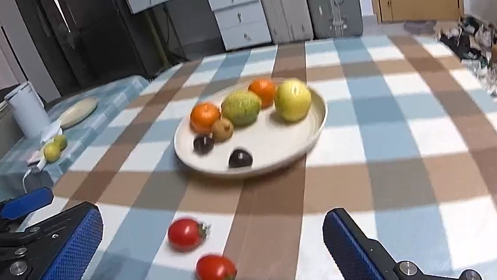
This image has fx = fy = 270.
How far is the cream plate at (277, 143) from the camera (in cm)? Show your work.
Physical size ~ 17.9 cm
Edge pixels: (177, 155), (325, 123)
Size in the image = sqrt((325 - 177)**2 + (155 - 123)**2) = 151 px
Depth = focal length * physical size / size in the image = 270 * 17.9 / 151 = 32.0 cm
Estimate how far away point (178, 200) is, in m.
0.292
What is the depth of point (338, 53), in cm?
47.2
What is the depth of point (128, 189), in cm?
33.5
